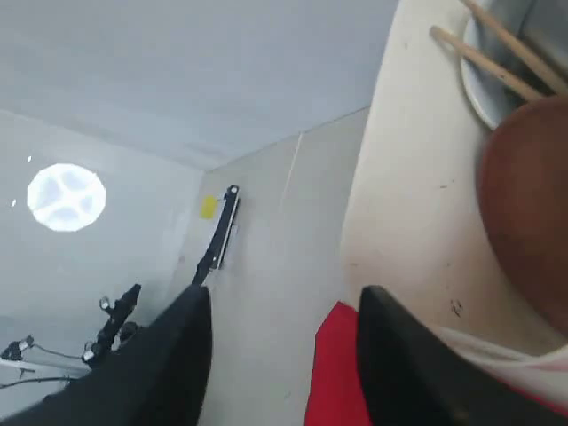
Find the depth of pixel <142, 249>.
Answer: around 173.4 centimeters
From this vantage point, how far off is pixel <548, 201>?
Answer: around 25.7 centimeters
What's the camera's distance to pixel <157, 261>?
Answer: around 175.2 centimeters
